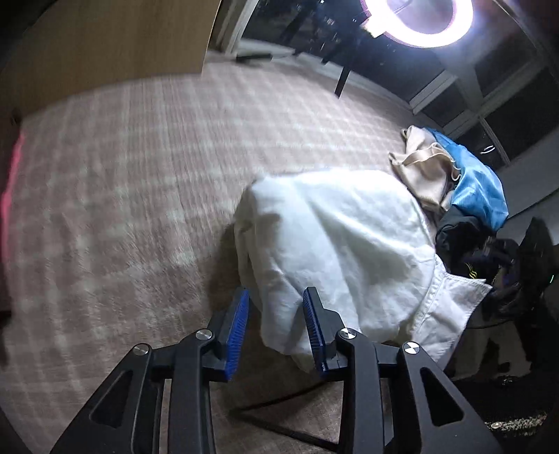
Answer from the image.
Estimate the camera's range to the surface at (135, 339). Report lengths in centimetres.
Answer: roughly 15 centimetres
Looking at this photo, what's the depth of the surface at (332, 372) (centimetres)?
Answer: roughly 6 centimetres
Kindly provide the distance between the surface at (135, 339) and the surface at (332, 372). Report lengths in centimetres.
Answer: roughly 18 centimetres
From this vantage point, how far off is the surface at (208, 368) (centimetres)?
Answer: roughly 6 centimetres
